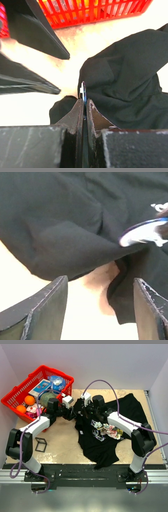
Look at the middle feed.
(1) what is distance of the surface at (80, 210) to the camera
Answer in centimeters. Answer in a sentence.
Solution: The camera sees the surface at (80, 210) at a depth of 26.9 centimeters.
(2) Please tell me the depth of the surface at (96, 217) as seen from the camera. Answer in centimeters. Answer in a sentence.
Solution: The distance from the camera to the surface at (96, 217) is 25.6 centimeters.
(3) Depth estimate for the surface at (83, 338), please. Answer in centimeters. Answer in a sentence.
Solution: Measured from the camera, the surface at (83, 338) is 26.7 centimeters away.
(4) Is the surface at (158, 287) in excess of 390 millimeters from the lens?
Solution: Nope.
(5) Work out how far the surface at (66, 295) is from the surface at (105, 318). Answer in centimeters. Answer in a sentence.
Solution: The Euclidean distance from the surface at (66, 295) to the surface at (105, 318) measures 14.3 centimeters.
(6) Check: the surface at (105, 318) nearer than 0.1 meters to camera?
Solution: Nope.
